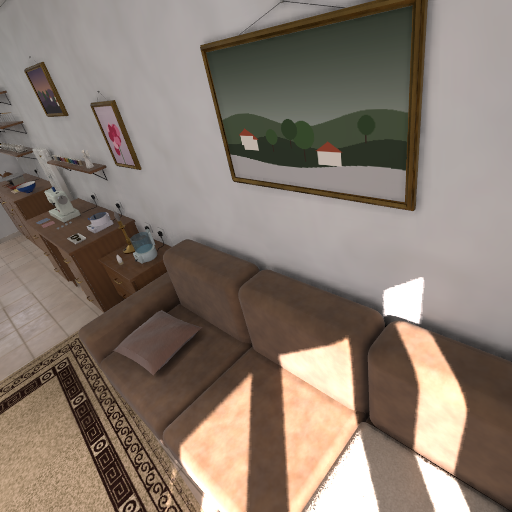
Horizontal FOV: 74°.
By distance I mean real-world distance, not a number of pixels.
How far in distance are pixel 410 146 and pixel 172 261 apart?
1.55 m

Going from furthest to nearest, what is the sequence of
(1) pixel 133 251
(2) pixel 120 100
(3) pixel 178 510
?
(1) pixel 133 251
(2) pixel 120 100
(3) pixel 178 510

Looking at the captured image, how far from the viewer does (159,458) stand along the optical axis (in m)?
1.94

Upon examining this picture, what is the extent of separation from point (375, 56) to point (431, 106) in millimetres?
213

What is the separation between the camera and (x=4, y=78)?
352.8cm

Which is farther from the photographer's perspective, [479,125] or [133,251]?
[133,251]

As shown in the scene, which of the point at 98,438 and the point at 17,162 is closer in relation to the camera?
the point at 98,438

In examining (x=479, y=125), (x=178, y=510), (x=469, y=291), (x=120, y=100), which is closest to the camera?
(x=479, y=125)

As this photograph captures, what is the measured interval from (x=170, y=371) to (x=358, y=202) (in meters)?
1.39

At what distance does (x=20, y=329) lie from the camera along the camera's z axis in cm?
328.4

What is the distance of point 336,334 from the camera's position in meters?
1.37

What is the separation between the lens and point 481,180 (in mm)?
961

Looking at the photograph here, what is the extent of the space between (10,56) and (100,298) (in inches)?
92.04

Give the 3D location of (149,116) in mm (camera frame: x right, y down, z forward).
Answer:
(-622, -815, 1985)

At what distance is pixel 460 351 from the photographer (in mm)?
1176

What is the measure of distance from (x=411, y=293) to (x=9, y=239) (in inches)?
239.84

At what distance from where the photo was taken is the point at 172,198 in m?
2.32

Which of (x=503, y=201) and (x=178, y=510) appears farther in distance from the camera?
(x=178, y=510)

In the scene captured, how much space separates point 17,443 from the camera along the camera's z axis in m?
2.21

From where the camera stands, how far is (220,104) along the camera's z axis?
4.912 feet

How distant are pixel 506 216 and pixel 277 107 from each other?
2.763ft

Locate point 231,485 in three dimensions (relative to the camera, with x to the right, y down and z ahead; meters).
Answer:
(-0.099, 0.929, 1.375)

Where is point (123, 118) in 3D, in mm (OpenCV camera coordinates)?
(-863, -896, 2213)
